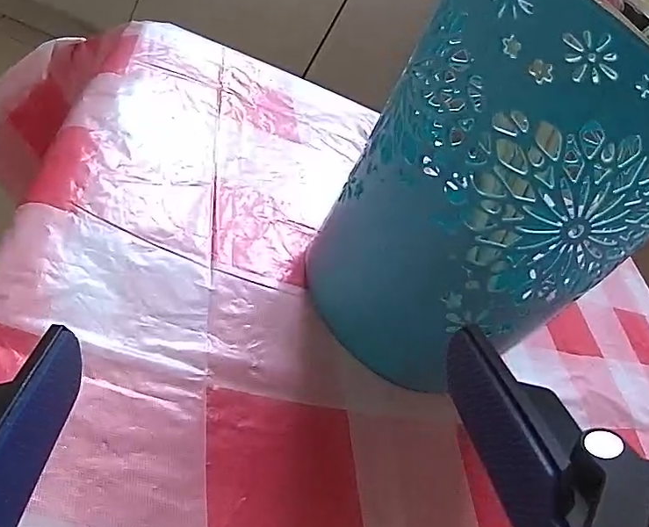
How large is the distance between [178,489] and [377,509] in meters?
0.071

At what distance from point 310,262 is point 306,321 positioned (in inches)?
1.17

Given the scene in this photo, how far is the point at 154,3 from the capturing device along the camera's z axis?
94.0cm

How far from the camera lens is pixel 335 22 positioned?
966 millimetres

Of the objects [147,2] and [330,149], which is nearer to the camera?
[330,149]

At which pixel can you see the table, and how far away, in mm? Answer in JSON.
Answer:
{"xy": [176, 162], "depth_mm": 244}

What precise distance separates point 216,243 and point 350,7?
2.842 ft

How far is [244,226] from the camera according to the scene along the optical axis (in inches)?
9.42

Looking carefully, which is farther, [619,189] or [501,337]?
[501,337]

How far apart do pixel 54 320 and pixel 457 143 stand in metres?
0.141

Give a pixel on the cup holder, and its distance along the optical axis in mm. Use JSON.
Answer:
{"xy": [519, 170], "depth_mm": 156}

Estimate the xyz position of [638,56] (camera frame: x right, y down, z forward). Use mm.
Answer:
(88, -52, 123)

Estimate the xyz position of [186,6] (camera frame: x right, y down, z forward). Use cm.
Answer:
(-26.4, -49.9, 94.6)

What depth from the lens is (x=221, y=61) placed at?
335 mm

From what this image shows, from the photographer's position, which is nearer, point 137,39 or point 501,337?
point 501,337

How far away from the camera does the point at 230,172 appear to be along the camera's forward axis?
10.24 inches

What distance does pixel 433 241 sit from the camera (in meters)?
0.182

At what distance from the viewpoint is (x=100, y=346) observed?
0.161 m

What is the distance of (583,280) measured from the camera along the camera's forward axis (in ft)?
0.593
